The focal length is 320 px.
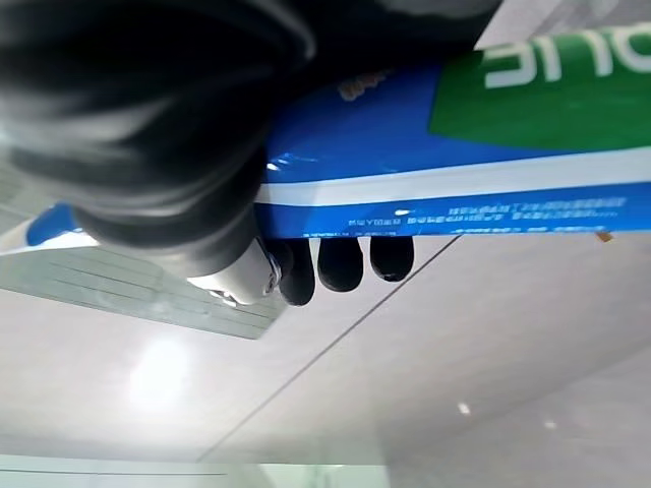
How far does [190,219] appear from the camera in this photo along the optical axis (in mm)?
72

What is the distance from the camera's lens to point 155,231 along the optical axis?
0.241ft

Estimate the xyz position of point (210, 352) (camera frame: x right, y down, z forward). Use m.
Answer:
(-0.217, 0.203, 0.701)

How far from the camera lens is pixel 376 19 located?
0.217 ft

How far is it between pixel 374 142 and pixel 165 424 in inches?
42.79

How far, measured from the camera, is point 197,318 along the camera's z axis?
61.7cm

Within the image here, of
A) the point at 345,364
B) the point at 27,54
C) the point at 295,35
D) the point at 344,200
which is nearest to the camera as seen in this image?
the point at 27,54

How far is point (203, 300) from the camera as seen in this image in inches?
22.97

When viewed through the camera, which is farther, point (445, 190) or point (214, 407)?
point (214, 407)

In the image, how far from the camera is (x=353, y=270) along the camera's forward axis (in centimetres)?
13.5

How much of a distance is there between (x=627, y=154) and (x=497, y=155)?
23 mm

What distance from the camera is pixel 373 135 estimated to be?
7.7 cm

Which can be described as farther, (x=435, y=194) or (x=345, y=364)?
(x=345, y=364)

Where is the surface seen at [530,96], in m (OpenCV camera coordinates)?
(0.046, -0.034, 0.067)

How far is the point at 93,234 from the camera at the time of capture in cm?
7.7

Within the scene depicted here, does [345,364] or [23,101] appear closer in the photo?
[23,101]

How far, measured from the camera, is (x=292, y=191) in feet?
0.291

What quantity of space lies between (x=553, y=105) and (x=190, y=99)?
0.233 feet

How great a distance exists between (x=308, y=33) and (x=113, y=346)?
28.97 inches

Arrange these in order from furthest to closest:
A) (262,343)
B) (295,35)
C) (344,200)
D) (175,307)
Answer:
(262,343)
(175,307)
(344,200)
(295,35)

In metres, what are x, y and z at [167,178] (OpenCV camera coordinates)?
(-0.027, -0.016, 0.062)

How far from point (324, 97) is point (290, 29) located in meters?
0.021

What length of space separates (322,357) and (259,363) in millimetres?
149
